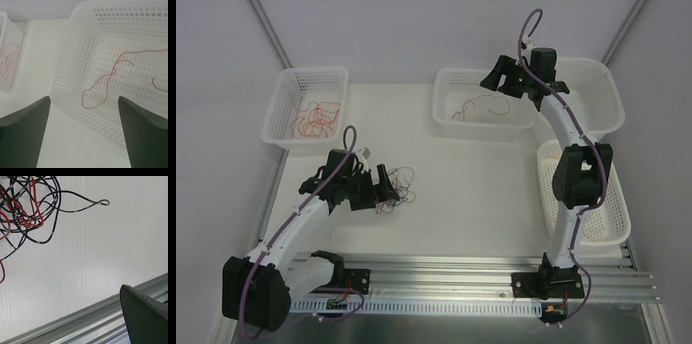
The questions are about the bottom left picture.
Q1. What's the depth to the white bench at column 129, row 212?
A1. 12.3 inches from the camera.

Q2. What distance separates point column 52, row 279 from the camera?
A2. Point column 52, row 279 sits about 10.5 inches away.

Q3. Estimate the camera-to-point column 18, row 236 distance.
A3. Approximately 8.5 inches.

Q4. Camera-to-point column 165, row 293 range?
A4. It's about 19.5 inches away.

